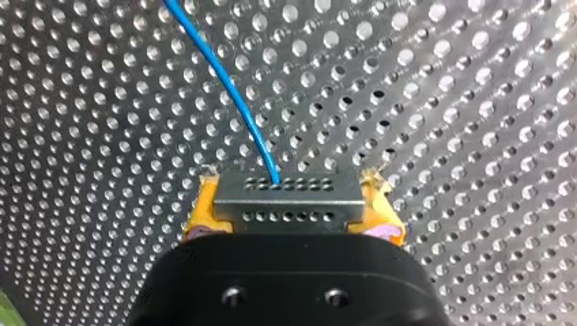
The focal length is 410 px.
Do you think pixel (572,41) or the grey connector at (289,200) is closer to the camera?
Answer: The grey connector at (289,200).
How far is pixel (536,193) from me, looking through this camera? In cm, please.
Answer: Approx. 25.7 cm.
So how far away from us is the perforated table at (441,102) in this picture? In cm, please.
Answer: Approx. 24.5 cm.
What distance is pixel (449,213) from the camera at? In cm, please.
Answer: Approx. 28.2 cm.
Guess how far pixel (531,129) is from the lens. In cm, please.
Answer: Approx. 23.9 cm.
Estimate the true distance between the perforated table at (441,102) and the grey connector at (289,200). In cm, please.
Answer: Approx. 16.5 cm.
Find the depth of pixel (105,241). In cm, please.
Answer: Approx. 38.7 cm.
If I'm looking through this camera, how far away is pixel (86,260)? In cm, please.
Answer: Approx. 40.9 cm.
